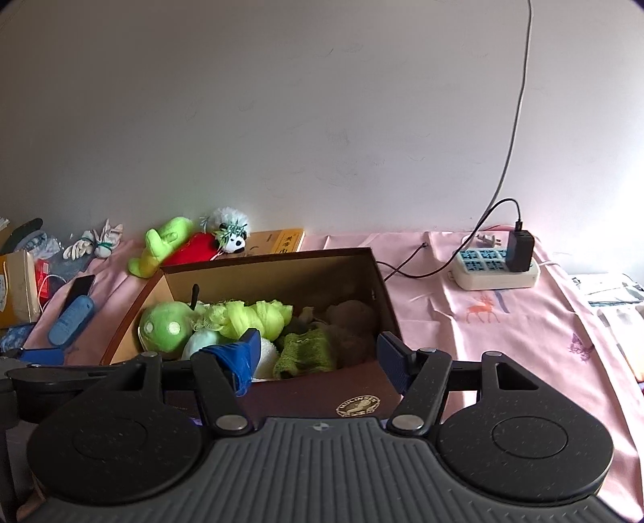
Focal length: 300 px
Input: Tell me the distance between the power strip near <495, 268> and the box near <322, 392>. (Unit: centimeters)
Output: ~39.3 cm
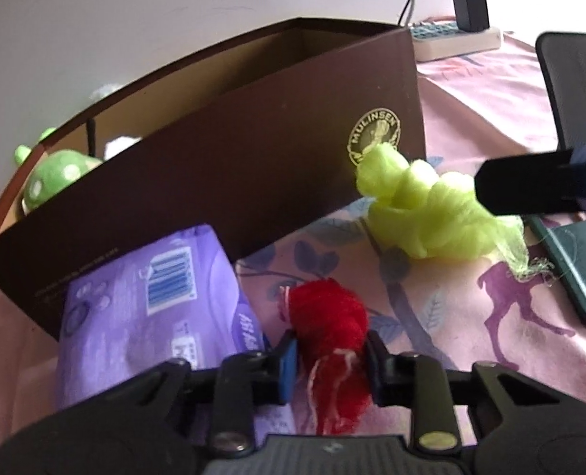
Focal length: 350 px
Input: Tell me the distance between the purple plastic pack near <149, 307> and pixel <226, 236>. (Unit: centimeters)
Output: ~8.5 cm
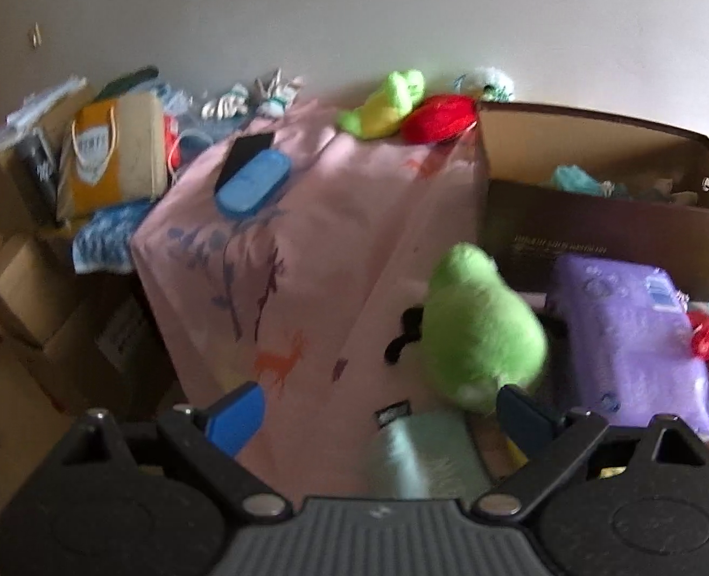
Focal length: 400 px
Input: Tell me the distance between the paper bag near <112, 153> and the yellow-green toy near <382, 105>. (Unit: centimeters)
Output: ~47.1 cm
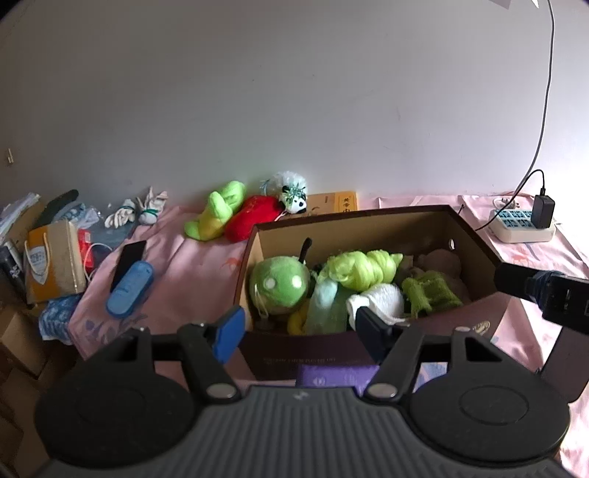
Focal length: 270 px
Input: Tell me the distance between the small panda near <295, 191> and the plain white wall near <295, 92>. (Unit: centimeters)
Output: ~24.4 cm
